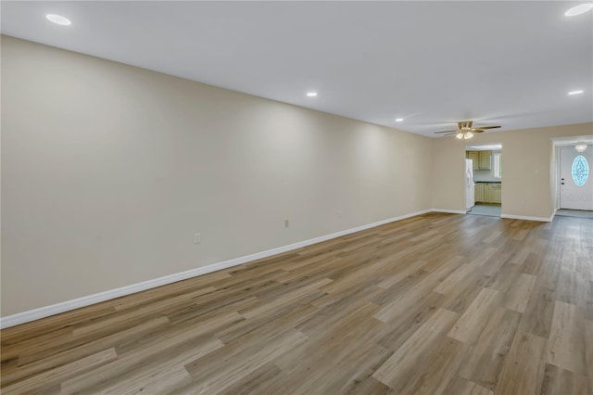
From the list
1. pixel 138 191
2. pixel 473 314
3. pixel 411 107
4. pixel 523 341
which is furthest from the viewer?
pixel 411 107

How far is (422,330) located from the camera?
2.12 meters

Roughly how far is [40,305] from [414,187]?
7872 millimetres

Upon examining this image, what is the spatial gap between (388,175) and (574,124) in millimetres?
4246

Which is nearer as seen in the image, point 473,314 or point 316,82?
point 473,314

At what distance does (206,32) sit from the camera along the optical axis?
221 cm

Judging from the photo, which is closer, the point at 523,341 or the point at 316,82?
the point at 523,341

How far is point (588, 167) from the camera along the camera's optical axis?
8.34 meters

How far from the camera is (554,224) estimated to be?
20.5 feet

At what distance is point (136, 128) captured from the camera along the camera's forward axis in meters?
2.86

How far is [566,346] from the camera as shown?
1.90 m

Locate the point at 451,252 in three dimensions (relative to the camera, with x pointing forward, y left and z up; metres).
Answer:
(4.14, -2.40, -0.85)

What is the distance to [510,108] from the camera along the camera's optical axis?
4.64 meters

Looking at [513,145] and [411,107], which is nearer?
[411,107]

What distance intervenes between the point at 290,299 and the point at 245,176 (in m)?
1.86

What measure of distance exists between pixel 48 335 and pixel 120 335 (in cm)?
59

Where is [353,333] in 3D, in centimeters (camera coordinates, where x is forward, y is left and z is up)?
(210, -45, -106)

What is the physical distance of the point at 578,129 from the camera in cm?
607

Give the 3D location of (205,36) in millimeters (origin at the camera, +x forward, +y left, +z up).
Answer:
(2268, 773, 1362)

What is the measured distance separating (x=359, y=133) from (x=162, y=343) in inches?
200

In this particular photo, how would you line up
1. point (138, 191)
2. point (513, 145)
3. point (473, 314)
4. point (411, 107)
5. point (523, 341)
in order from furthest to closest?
point (513, 145), point (411, 107), point (138, 191), point (473, 314), point (523, 341)

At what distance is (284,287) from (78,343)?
1789mm

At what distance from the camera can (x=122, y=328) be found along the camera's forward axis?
2223mm
